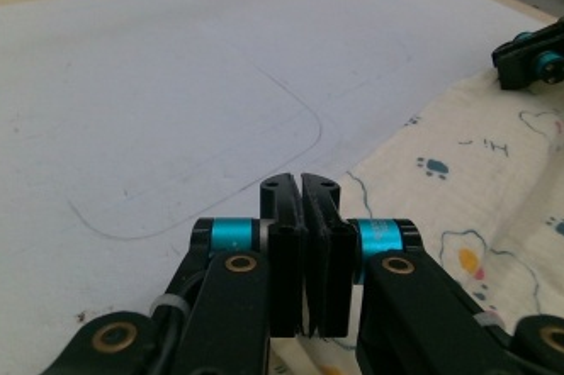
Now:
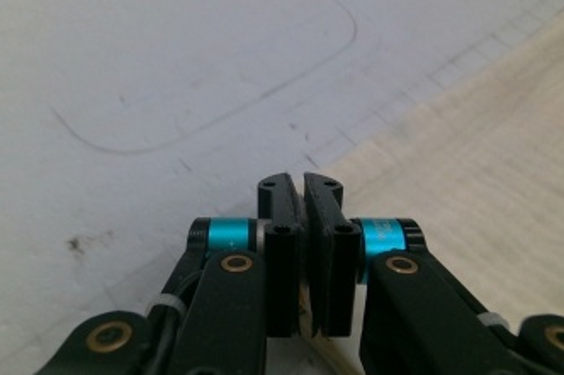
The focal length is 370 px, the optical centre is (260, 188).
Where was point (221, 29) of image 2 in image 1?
[209, 132]
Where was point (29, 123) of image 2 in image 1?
[50, 213]
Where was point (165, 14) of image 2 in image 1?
[164, 119]
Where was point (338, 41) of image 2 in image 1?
[306, 141]
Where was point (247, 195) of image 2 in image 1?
hidden
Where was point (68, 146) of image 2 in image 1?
[80, 234]
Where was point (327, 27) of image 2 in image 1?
[296, 129]
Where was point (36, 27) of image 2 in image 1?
[59, 132]
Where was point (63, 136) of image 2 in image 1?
[77, 225]
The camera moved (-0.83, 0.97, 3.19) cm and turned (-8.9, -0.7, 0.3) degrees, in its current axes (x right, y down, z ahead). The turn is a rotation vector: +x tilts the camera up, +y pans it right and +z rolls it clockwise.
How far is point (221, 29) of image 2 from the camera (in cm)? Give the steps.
Match in image 1: (209, 132)
Lens distortion: small
With the camera's turn undone = (209, 132) rotated by (8.9, 0.7, -0.3) degrees = (211, 72)
Disparity in y = 72 - 29 = 43 px
Pixels from centre = 72 - 188 = -116 px
Depth = (focal length * move down - pixels from centre * move ahead) / disparity = (370 * 0.97 - (-116) * 3.19) / 43 = (358.9 - (-370.04)) / 43 = 728.94 / 43 = 17.0 cm
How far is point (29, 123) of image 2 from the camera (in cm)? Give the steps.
Match in image 1: (50, 213)
Lens distortion: small
With the camera's turn undone = (50, 213) rotated by (8.9, 0.7, -0.3) degrees = (56, 157)
Disparity in y = 157 - 123 = 34 px
Pixels from centre = 157 - 188 = -31 px
Depth = (focal length * move down - pixels from centre * move ahead) / disparity = (370 * 0.97 - (-31) * 3.19) / 34 = (358.9 - (-98.89)) / 34 = 457.79 / 34 = 13.5 cm
